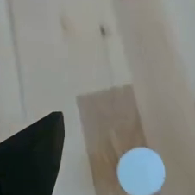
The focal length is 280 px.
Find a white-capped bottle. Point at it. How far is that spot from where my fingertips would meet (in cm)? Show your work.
Where the fingertips would meet: pixel (134, 123), depth ≈ 11.0 cm
White-capped bottle: pixel (141, 172), depth ≈ 16.0 cm
Ahead = object depth - fingertip depth = 16.0 - 11.0 = 5.0 cm
Right of the fingertips ≈ 0.8 cm
Down from the fingertips ≈ 3.7 cm
Total distance = √(ahead² + right² + down²) = √(5.0² + 0.8² + 3.7²) = 6.3 cm
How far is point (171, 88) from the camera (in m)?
0.228
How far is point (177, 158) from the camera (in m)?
0.215
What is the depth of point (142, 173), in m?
0.160
